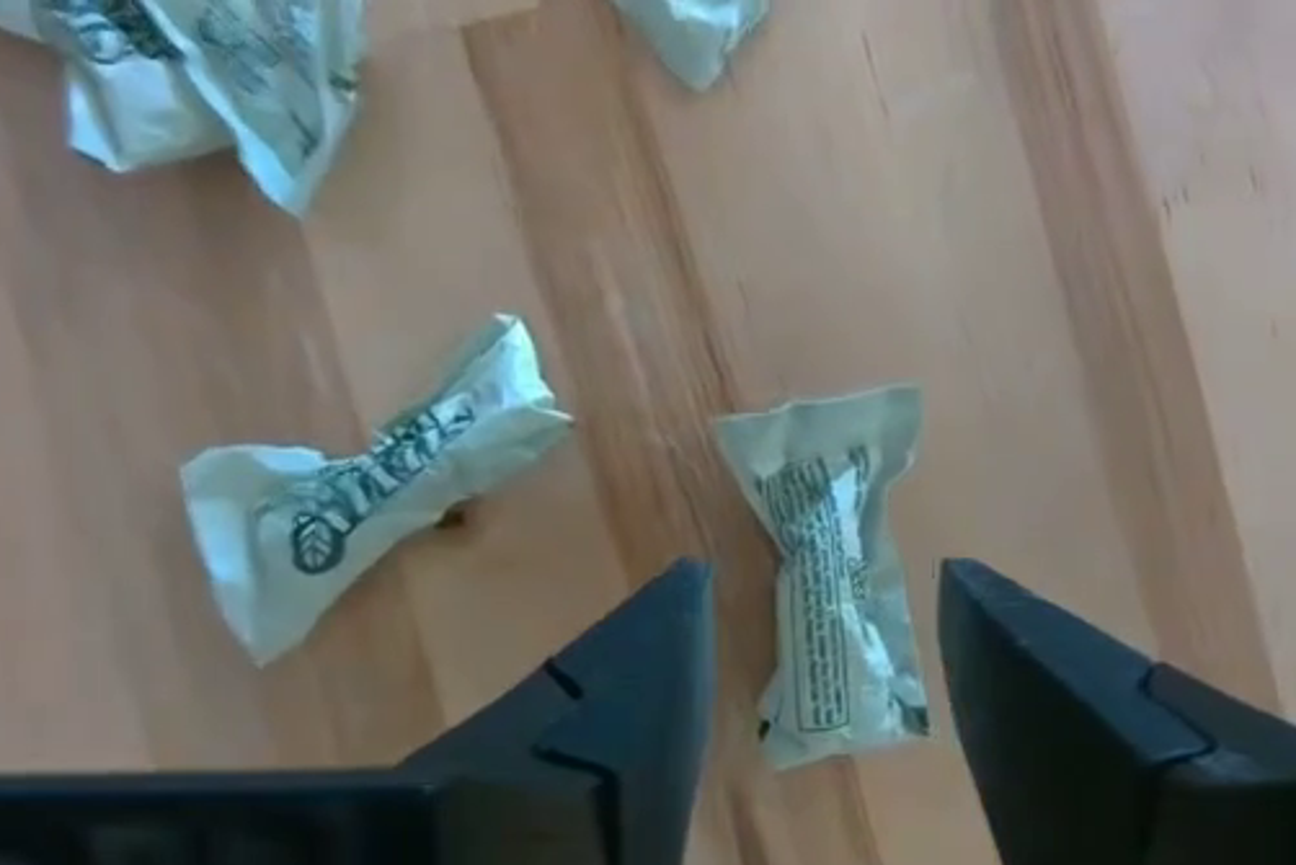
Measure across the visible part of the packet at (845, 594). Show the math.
Physical size ≈ 5.1 cm
Edge pixels: (816, 401), (868, 748)
Apparent size = √((868 - 816)² + (748 - 401)²) = 351 px
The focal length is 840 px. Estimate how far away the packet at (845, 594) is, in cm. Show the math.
Distance = focal length × physical size / apparent size = 840 × 5.1 / 351 = 12.2 cm
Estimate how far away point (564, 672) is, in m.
0.073
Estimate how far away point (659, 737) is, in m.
0.073
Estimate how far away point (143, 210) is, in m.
0.123
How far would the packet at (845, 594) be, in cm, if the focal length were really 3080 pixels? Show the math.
Distance = focal length × physical size / apparent size = 3080 × 5.1 / 351 = 44.8 cm
